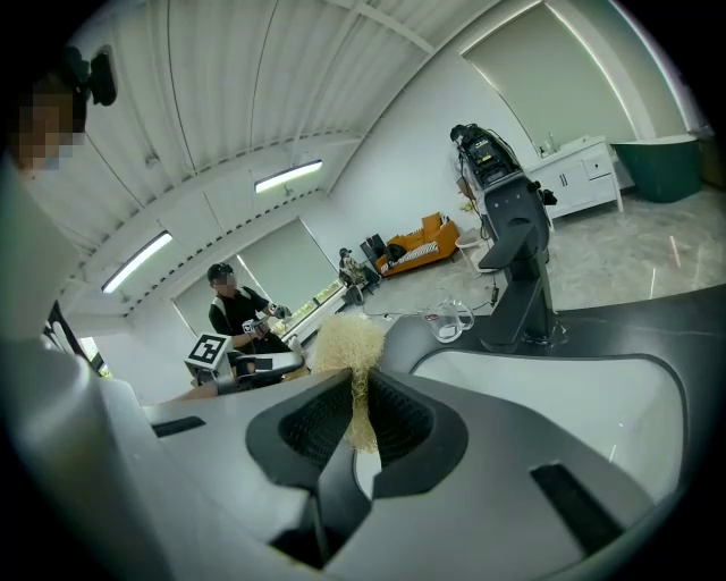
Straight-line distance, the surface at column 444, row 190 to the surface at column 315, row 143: 2.14 m.
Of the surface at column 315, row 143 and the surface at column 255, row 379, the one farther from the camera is the surface at column 315, row 143.
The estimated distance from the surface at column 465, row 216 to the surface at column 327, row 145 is 2.49 m.
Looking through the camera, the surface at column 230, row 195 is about 2.11 m away.
